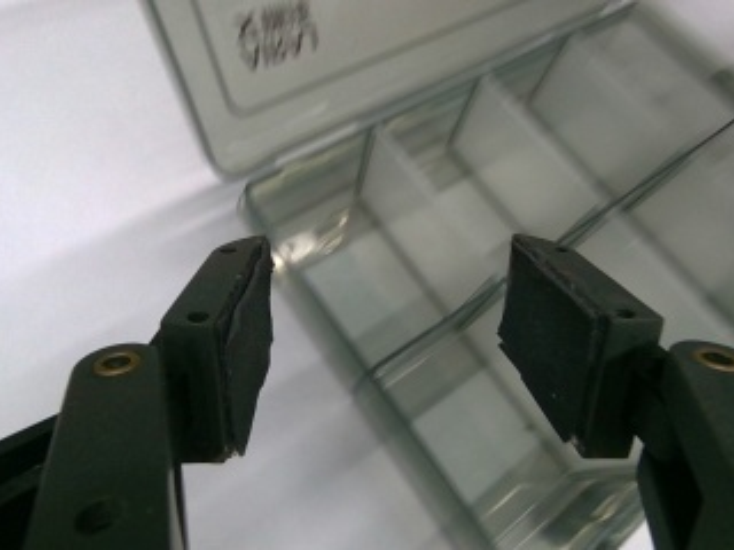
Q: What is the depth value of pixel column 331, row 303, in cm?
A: approx. 17.8 cm
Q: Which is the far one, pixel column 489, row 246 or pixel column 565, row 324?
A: pixel column 489, row 246
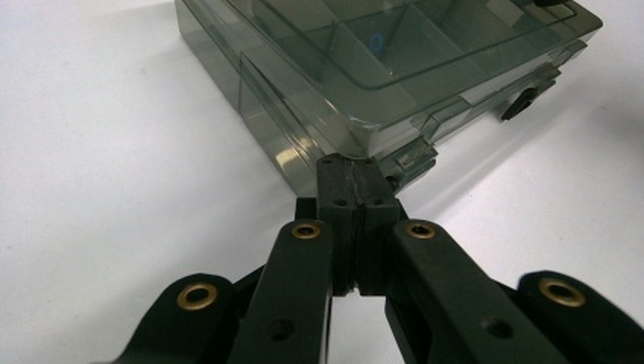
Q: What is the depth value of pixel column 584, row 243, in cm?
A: approx. 17.7 cm
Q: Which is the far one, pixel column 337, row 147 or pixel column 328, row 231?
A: pixel column 337, row 147
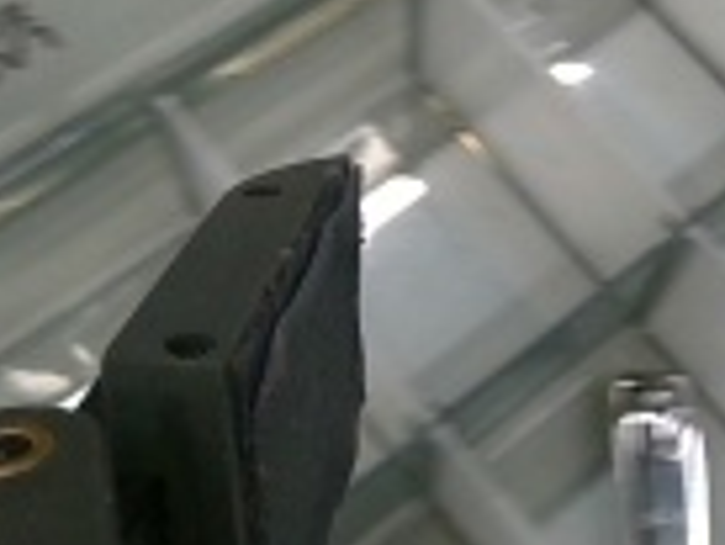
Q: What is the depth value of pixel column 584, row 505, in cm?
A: approx. 19.1 cm
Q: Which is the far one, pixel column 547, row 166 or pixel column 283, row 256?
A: pixel column 547, row 166
